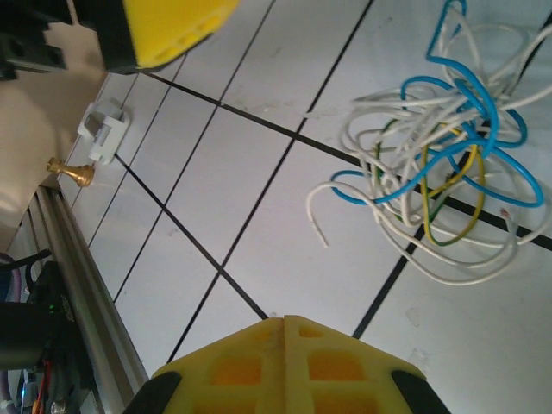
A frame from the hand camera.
**Question:** need distance the brass peg @ x=73, y=172 to the white clip @ x=104, y=129
Use cm.
**Answer:** 7.9 centimetres

**Question:** Is the brass peg @ x=73, y=172 out past 20 centimetres from the camera? (yes/no)
**Answer:** Yes

**Question:** Guess how far the surface at x=109, y=187 is from the lens. Use cm.
**Answer:** 38.0 centimetres

